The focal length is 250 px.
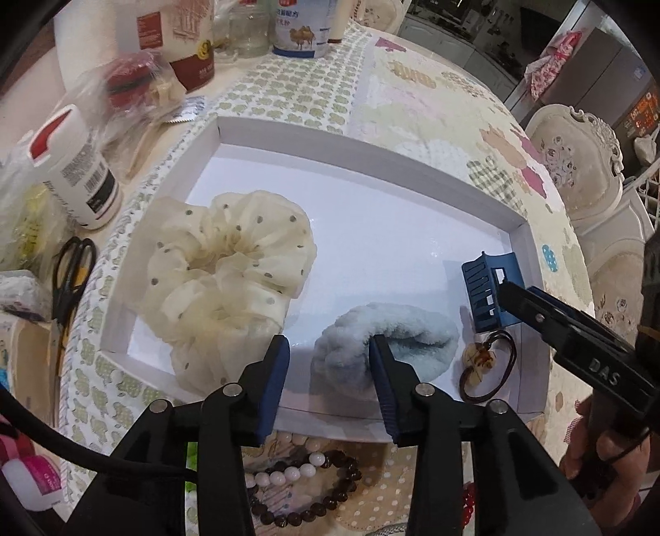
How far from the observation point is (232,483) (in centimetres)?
4.2

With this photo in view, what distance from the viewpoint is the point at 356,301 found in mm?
174

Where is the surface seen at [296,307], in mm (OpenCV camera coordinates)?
(-22, 20, 164)

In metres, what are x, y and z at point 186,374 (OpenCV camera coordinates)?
(-0.079, 0.054, 0.117)

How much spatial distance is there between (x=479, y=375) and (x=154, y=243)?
0.810 ft

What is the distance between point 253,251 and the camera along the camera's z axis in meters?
0.141

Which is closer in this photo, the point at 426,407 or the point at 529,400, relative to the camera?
the point at 426,407

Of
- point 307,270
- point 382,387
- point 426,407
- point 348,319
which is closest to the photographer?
point 426,407

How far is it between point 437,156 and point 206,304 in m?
0.290

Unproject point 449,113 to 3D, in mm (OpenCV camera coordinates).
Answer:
(202, -277, 329)

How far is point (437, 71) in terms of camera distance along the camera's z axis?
43.0 centimetres

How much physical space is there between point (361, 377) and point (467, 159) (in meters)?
0.317

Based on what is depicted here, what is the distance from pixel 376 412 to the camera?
149mm

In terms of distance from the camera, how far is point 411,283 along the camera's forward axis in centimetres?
18.8

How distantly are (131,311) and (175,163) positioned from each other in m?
0.110

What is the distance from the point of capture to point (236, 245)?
0.460ft

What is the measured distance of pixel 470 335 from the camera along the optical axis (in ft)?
0.600

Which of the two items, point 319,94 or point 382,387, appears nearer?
point 382,387

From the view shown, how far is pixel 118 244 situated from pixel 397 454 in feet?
0.859

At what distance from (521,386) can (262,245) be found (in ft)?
0.843

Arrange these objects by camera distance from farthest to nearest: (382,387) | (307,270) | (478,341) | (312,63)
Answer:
(312,63) → (478,341) → (307,270) → (382,387)

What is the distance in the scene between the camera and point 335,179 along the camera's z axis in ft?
0.686

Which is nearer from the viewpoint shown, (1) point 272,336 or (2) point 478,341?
(1) point 272,336
